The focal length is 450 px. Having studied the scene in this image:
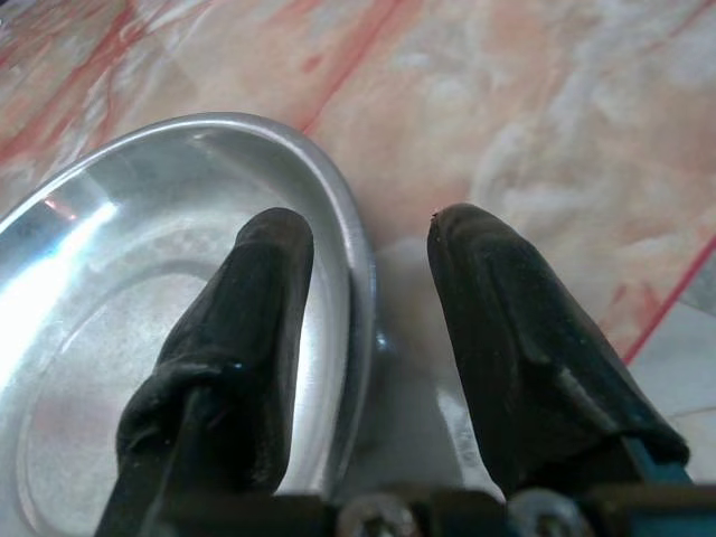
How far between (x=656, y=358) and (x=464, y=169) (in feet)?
0.26

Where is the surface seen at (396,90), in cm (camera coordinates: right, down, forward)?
(1.6, -7.1, 18.2)

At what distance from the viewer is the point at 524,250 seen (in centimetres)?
7.3

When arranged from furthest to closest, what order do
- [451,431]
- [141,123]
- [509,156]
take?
[141,123], [509,156], [451,431]

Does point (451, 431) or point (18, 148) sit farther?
point (18, 148)

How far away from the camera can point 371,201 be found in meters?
0.15

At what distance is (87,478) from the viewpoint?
0.14 meters

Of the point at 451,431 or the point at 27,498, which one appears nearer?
the point at 451,431

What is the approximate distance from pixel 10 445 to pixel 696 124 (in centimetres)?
24.6

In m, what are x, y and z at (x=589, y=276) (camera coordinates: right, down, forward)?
(0.060, 0.003, 0.114)

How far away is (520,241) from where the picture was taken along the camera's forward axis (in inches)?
3.05

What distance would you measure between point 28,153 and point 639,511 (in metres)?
0.36

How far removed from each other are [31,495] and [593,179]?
0.666 ft

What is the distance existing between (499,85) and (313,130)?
0.07 metres

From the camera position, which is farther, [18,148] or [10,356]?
[18,148]

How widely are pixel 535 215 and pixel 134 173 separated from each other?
15.6 centimetres

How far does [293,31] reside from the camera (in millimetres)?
246

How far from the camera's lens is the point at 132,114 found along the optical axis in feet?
0.86

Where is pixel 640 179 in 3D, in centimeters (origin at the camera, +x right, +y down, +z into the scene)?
(7.9, -2.3, 12.2)

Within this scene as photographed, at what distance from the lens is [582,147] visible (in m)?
0.14

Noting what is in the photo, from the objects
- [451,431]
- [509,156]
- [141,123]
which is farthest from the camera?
[141,123]

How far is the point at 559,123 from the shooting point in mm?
143

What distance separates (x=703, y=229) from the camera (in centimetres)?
10.8
